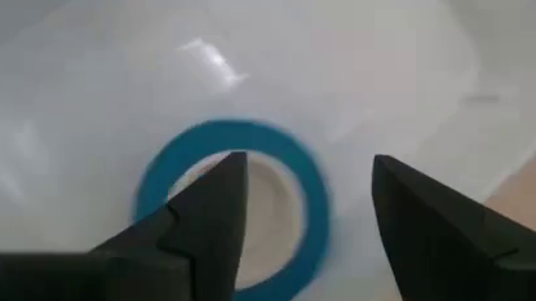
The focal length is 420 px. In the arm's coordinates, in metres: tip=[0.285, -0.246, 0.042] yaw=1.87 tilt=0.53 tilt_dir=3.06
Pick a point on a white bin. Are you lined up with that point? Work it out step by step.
White bin: pixel (106, 4)
Going straight down, the gripper lands at: (289, 166)
Error right in the image ≈ -0.062 m
Error up in the image ≈ 0.058 m
Image right, in the arm's axes = (cos(yaw), sin(yaw)) = (cos(1.87), sin(1.87)) = (-0.295, 0.956)
Image up, in the arm's axes = (-sin(yaw), cos(yaw)) = (-0.956, -0.295)
Move = error right × image right + error up × image up = -0.062 × (-0.295, 0.956) + 0.058 × (-0.956, -0.295) = (-0.037, -0.076) m
Goal = tip + move = (0.285, -0.246) + (-0.037, -0.076) = (0.248, -0.322) m
Distance to move = √((-0.037)² + (-0.076)²) = 0.085 m
Lined up (within 0.02 m)? 0.085 ≥ 0.02, so no
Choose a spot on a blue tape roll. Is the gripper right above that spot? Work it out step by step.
Blue tape roll: pixel (217, 136)
Going straight down, the gripper lands at: (289, 166)
Error right in the image ≈ -0.023 m
Error up in the image ≈ 0.009 m
Image right, in the arm's axes = (cos(yaw), sin(yaw)) = (cos(1.87), sin(1.87)) = (-0.295, 0.956)
Image up, in the arm's axes = (-sin(yaw), cos(yaw)) = (-0.956, -0.295)
Move = error right × image right + error up × image up = -0.023 × (-0.295, 0.956) + 0.009 × (-0.956, -0.295) = (-0.002, -0.025) m
Goal = tip + move = (0.285, -0.246) + (-0.002, -0.025) = (0.283, -0.271) m
Distance to move = √((-0.002)² + (-0.025)²) = 0.025 m
Lined up (within 0.02 m)? 0.025 ≥ 0.02, so no
